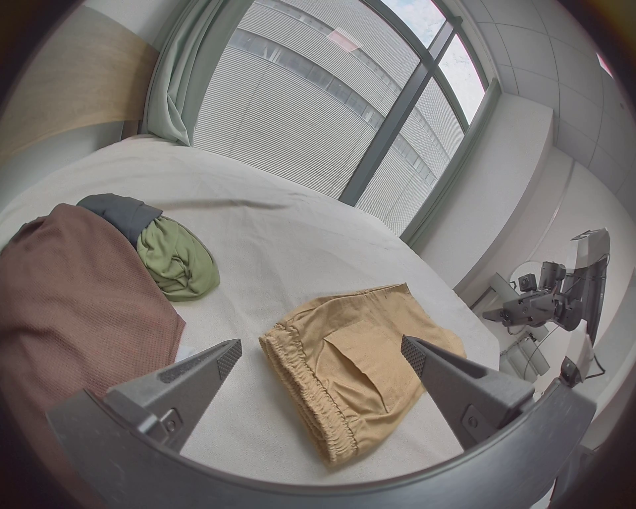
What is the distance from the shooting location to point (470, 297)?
1790mm

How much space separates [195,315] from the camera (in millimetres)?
174

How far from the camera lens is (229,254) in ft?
0.921

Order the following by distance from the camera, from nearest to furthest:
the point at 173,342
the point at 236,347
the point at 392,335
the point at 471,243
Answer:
the point at 236,347 < the point at 173,342 < the point at 392,335 < the point at 471,243

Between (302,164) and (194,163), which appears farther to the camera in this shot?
(302,164)

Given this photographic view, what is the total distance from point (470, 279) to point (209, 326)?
8.401 feet

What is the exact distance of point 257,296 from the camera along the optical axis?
0.803 feet

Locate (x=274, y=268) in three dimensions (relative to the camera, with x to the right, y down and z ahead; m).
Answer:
(-0.080, 0.025, 0.310)

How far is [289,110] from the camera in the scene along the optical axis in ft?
2.881

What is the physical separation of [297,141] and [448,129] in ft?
5.457

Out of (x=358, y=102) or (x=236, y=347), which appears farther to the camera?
(x=358, y=102)

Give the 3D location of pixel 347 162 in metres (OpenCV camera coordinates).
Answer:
(0.243, -0.768, 1.304)

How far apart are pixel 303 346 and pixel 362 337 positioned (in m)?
0.117

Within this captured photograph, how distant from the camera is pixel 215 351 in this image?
2.76 inches

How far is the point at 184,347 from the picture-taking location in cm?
13.5

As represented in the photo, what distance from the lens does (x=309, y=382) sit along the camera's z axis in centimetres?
13.9

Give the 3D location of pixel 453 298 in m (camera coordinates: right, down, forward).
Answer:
(0.753, 0.238, 0.786)

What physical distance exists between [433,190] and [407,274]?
1.590 metres

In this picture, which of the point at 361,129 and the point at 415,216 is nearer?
the point at 361,129

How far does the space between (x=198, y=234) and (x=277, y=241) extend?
0.170m

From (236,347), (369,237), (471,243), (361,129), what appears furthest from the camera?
(471,243)

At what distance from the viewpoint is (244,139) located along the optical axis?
0.885 m

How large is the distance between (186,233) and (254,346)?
190mm
